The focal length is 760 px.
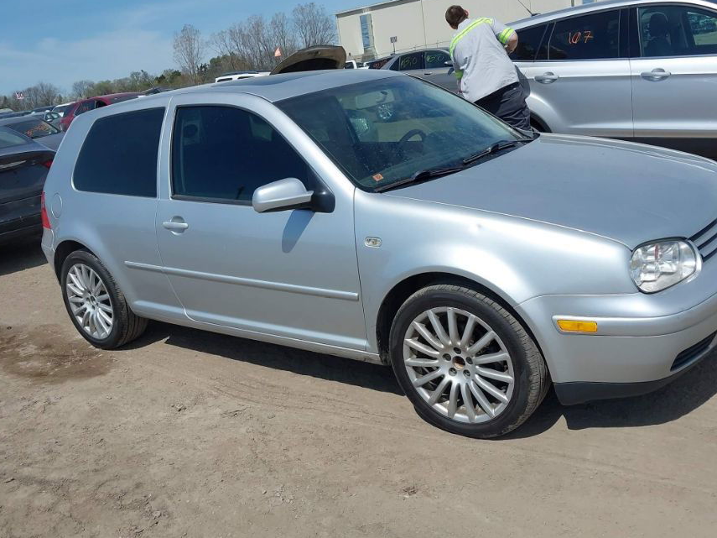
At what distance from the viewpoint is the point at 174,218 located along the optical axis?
4448 mm

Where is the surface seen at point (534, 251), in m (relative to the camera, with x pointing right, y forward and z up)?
(0.73, 3.15, 0.07)

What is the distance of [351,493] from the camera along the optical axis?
3.32 m

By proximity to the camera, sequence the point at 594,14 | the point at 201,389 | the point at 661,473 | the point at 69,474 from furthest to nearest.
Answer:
the point at 594,14
the point at 201,389
the point at 69,474
the point at 661,473

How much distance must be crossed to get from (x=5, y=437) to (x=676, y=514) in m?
3.49

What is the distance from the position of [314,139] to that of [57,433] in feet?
7.14

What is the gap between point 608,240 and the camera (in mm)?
3066

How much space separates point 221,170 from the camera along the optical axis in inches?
170

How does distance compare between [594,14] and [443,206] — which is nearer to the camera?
[443,206]

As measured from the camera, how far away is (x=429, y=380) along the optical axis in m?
3.63

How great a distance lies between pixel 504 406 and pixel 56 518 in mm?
2062

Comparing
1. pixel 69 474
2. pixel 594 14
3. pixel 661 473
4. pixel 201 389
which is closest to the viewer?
pixel 661 473

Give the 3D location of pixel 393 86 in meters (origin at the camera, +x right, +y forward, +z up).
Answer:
(0.22, 4.65, 1.12)

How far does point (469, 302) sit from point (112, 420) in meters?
2.28

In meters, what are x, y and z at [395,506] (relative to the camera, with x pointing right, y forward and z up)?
(0.15, 3.18, -0.99)

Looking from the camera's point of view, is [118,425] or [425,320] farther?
[118,425]

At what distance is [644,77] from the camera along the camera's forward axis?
22.5ft

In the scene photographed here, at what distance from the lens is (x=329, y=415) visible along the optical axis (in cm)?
404

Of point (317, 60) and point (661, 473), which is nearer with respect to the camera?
point (661, 473)

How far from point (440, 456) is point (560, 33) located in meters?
5.31

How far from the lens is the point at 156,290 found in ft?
15.7

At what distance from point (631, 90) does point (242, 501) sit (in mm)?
5401

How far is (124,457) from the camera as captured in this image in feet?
12.9
